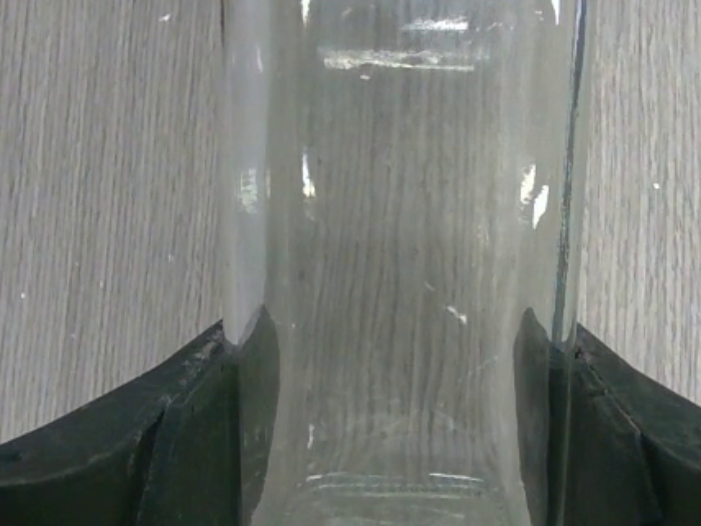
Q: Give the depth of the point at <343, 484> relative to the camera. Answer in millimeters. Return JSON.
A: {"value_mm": 174}
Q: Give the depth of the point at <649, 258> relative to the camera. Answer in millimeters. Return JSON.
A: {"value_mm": 202}
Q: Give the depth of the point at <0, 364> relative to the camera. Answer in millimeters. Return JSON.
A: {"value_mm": 230}
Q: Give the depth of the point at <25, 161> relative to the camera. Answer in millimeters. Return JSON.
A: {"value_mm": 234}
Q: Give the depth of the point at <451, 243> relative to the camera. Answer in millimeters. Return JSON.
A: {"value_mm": 187}
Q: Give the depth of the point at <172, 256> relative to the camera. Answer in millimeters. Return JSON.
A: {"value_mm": 224}
